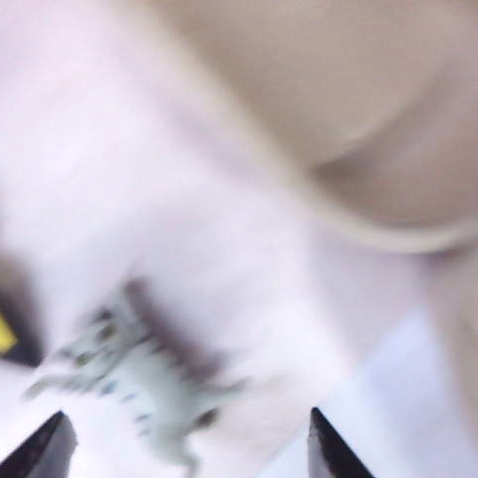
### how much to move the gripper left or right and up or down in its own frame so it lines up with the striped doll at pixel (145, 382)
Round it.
Left 2 cm, down 4 cm

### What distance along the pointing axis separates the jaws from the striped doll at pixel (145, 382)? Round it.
4 cm

